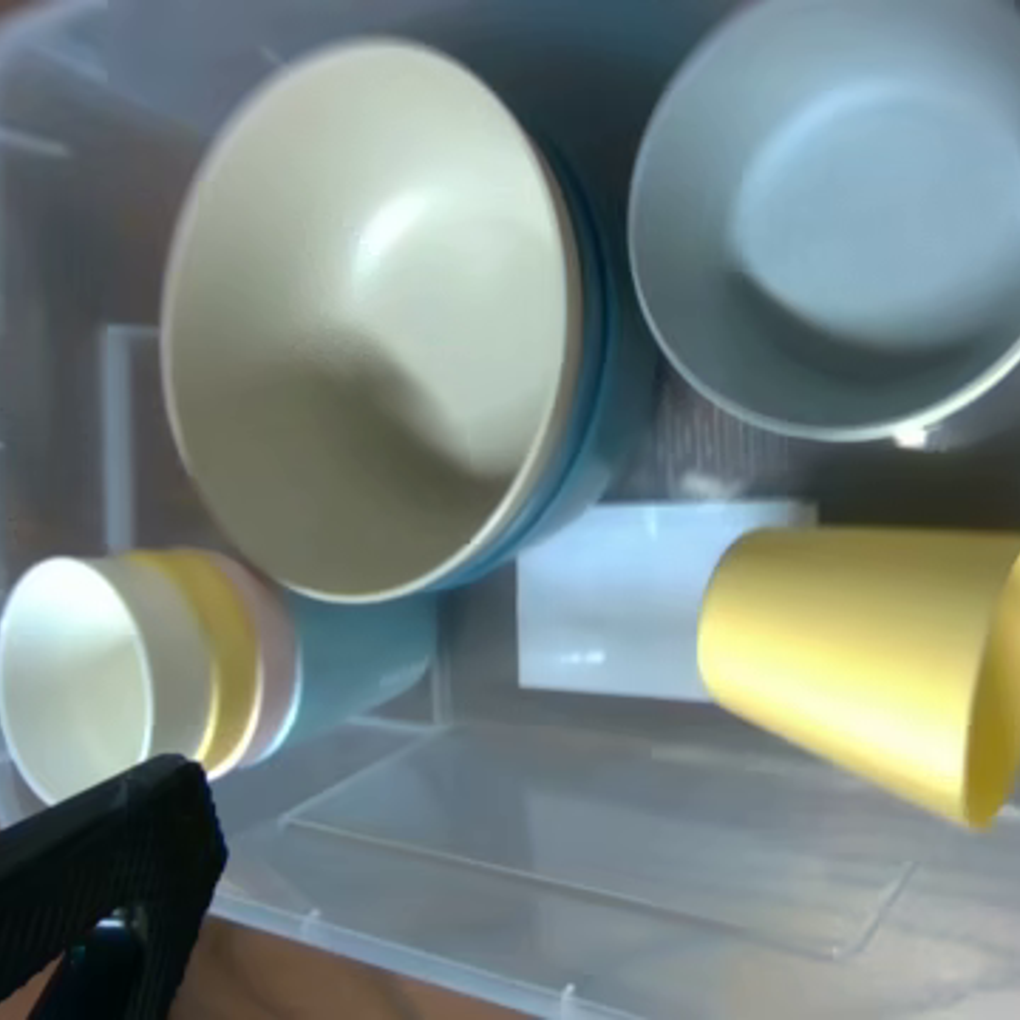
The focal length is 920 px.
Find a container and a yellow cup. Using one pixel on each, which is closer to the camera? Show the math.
Container: pixel (585, 854), depth ≈ 36.5 cm
Yellow cup: pixel (874, 624), depth ≈ 23.1 cm
Depths: 23.1 < 36.5
Closer: yellow cup
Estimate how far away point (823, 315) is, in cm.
27.9
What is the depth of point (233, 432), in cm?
31.6
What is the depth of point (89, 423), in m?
0.319
